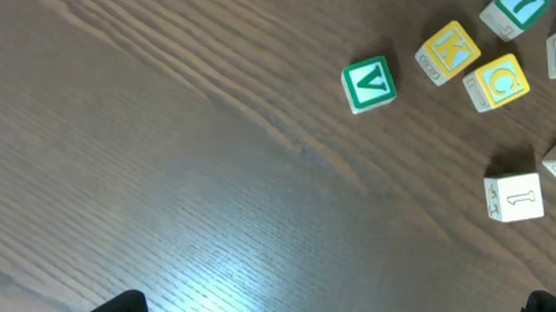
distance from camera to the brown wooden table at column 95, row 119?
35.0 centimetres
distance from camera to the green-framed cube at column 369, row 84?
29.7 centimetres
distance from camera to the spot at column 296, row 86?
33.3 centimetres
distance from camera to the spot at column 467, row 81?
30.8 centimetres
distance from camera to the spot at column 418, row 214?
32.2 centimetres
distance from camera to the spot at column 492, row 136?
31.6 centimetres
